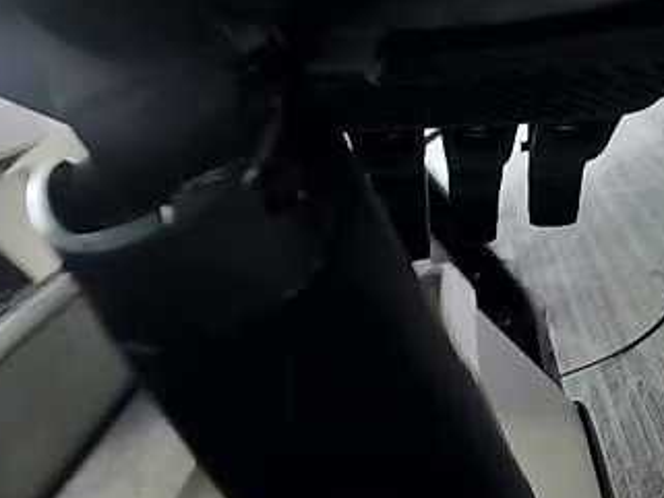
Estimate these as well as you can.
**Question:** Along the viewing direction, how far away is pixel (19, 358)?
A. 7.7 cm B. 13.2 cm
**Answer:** B

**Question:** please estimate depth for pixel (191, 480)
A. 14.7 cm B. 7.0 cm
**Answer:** A

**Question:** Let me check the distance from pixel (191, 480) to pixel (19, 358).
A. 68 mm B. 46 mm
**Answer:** B

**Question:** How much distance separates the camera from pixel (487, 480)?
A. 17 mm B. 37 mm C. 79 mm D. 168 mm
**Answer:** C

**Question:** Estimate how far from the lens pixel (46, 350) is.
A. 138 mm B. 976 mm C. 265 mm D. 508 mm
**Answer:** A

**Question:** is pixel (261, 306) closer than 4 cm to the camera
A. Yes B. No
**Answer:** B

